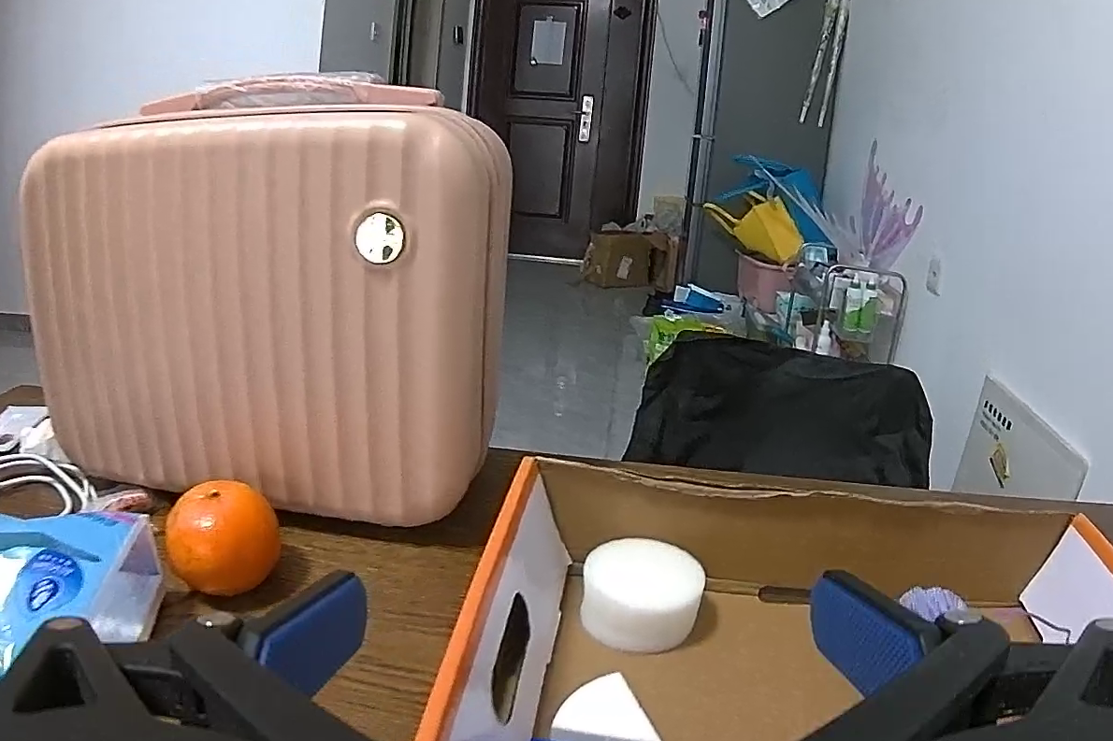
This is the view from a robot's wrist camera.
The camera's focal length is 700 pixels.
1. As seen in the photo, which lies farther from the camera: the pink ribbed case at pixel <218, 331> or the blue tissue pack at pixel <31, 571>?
I think the pink ribbed case.
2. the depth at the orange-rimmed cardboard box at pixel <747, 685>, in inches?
Depth: 12.2 inches.
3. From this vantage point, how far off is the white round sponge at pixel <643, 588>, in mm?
About 326 millimetres.
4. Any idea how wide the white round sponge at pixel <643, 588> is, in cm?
Around 5.7 centimetres, I'd say.
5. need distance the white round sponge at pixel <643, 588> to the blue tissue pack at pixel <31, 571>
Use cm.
About 28.8 centimetres.
